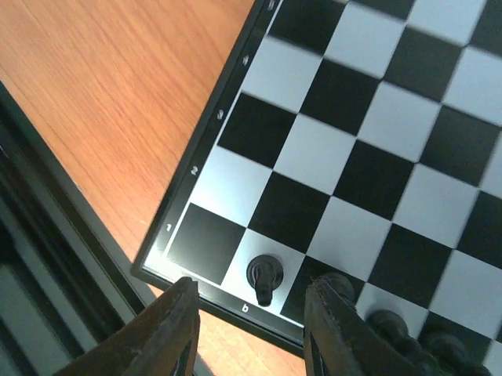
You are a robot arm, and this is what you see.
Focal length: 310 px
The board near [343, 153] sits 8.9 cm from the gripper's fingertips.
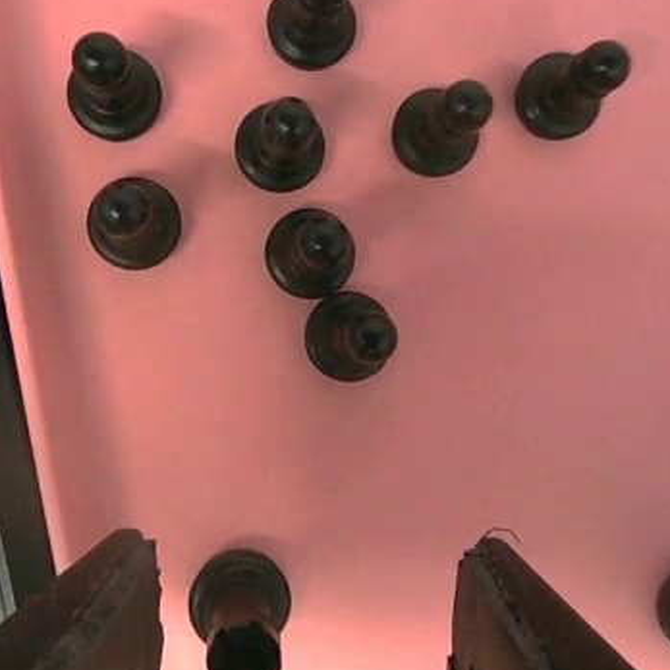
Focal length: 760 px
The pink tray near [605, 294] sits 8.0 cm from the gripper's fingertips.
